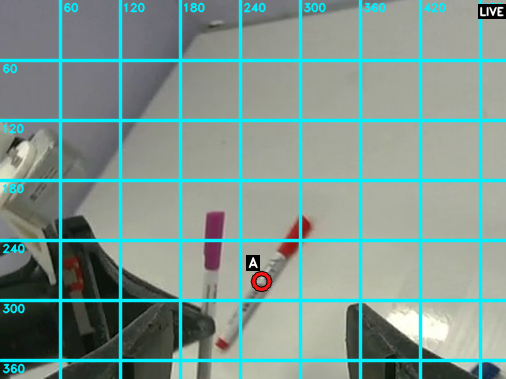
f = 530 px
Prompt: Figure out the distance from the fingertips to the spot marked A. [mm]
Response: 320

